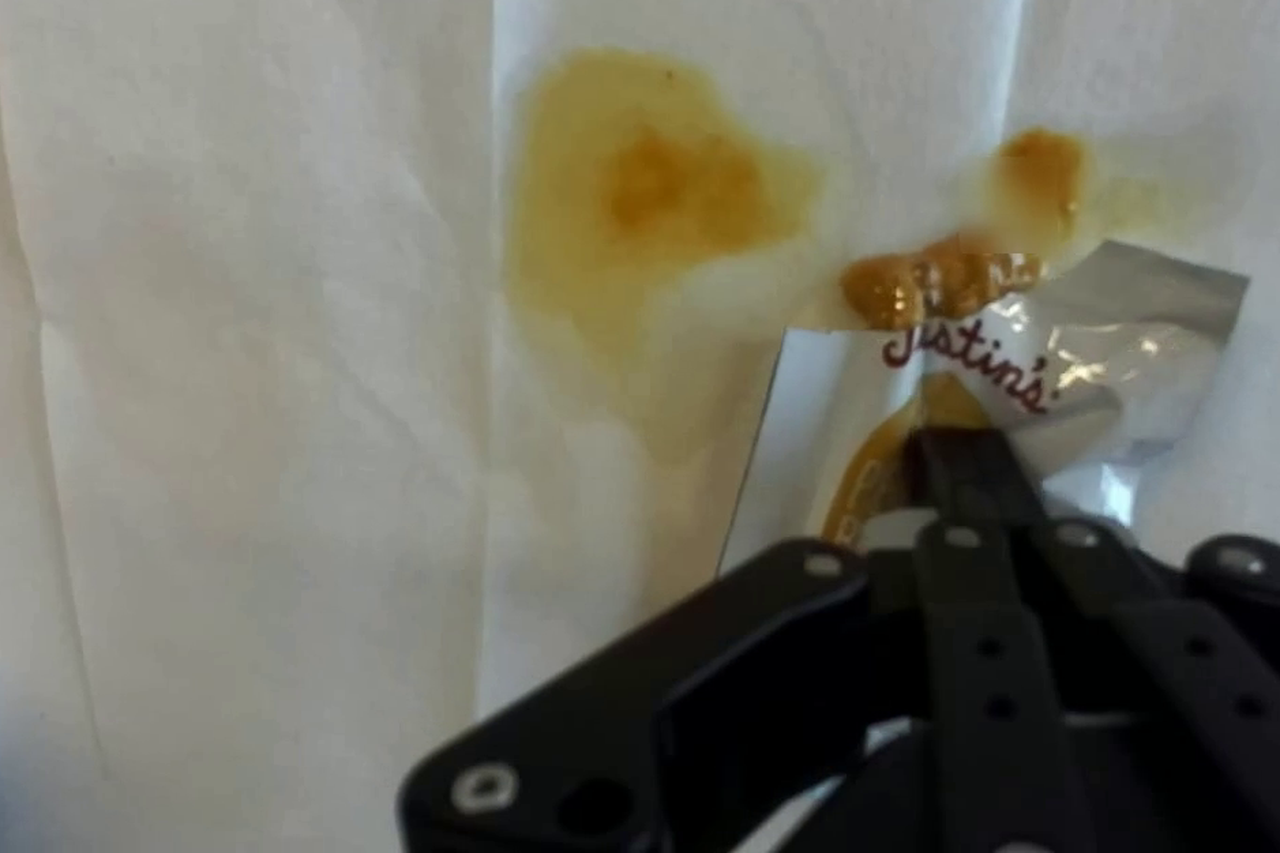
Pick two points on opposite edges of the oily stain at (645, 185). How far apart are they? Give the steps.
Real size ≈ 4.8 cm
Endpoints: (544, 314), (718, 95)
Size in pixels = √((718 − 544)² + (314 − 95)²) = 280 px
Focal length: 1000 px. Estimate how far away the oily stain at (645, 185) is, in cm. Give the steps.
Depth = focal length × real size ÷ size in pixels = 1000 × 4.8 ÷ 280 = 17.1 cm
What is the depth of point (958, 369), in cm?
16.4
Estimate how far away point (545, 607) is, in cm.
19.2
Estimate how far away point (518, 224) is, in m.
0.17
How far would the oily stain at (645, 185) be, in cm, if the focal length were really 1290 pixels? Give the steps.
Depth = focal length × real size ÷ size in pixels = 1290 × 4.8 ÷ 280 = 22.1 cm
